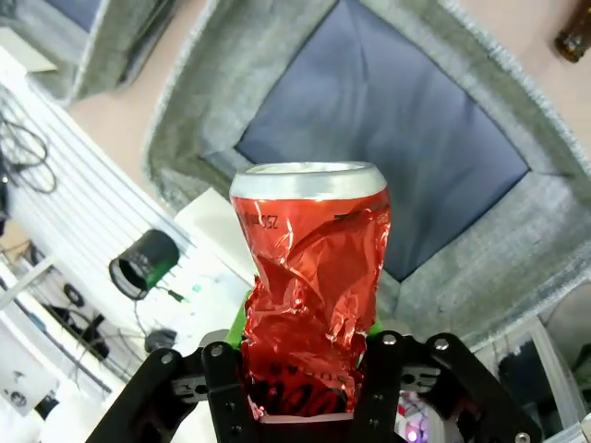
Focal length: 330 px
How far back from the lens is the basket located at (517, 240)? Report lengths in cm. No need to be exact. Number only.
23

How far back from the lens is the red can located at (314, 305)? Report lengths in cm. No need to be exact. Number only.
10

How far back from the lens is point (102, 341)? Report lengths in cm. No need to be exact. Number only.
69

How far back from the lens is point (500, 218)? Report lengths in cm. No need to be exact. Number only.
25

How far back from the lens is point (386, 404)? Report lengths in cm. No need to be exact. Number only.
8

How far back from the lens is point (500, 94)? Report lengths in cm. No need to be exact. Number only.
20

